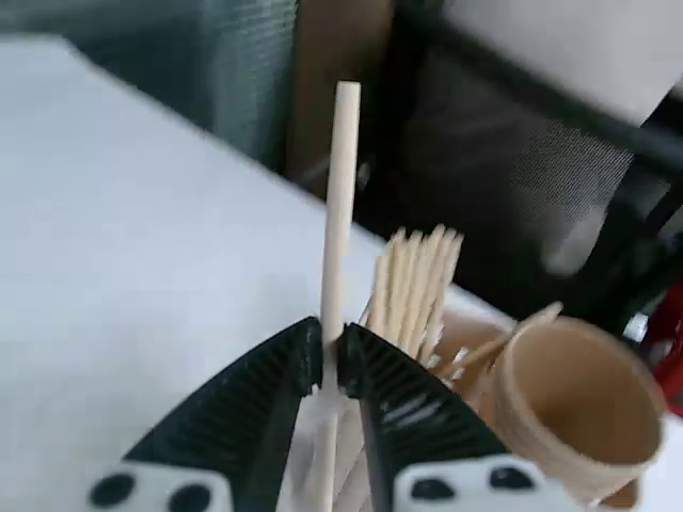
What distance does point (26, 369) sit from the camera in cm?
35.2

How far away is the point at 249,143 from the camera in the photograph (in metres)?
1.135

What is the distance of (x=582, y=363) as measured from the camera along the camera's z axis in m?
0.264

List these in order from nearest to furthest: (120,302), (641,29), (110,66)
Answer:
1. (120,302)
2. (641,29)
3. (110,66)

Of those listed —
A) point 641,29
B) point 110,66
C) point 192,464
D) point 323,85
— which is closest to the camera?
point 192,464

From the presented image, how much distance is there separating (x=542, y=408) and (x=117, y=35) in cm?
83.1

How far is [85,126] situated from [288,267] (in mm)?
307

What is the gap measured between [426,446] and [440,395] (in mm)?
17

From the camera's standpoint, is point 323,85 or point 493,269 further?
point 323,85

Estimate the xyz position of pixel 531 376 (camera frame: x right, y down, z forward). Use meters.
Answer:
(0.104, 0.069, 0.278)

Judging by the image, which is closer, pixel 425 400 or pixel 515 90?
pixel 425 400

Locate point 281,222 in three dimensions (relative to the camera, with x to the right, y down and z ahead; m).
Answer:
(-0.078, -0.037, 0.525)

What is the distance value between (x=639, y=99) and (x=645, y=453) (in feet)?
1.716

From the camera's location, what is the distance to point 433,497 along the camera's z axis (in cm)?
7.5

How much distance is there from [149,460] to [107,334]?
347mm

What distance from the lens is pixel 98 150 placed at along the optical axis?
53.9cm

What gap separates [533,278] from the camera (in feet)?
2.379

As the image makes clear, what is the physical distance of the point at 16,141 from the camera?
1.707 feet

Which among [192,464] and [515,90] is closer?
[192,464]

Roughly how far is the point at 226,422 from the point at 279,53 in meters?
1.081

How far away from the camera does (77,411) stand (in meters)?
0.341

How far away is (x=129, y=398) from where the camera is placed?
356mm

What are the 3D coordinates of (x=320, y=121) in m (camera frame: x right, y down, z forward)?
(-0.082, -0.351, 1.249)
